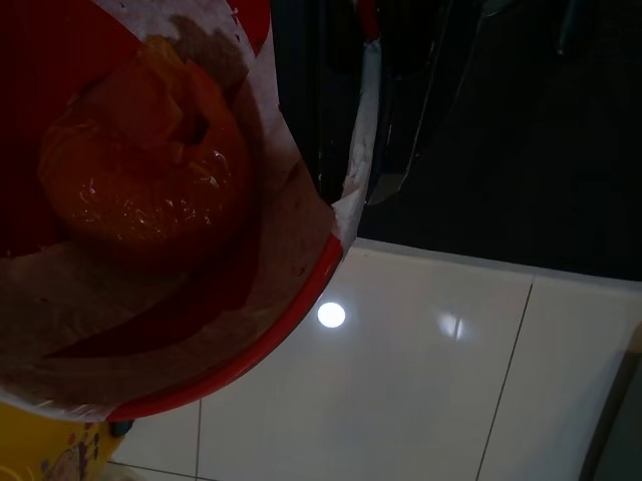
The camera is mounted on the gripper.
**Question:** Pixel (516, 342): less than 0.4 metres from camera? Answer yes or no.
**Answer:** No

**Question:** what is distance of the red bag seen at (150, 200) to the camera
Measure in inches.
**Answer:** Looks like 6.9 inches.

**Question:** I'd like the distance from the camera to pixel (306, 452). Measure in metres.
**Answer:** 0.855 metres or so.

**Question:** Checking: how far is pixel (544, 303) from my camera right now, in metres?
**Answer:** Around 0.738 metres.

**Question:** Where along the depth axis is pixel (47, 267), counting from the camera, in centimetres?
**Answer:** Estimated at 19.9 centimetres.

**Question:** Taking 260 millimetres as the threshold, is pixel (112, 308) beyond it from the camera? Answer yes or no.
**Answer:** No

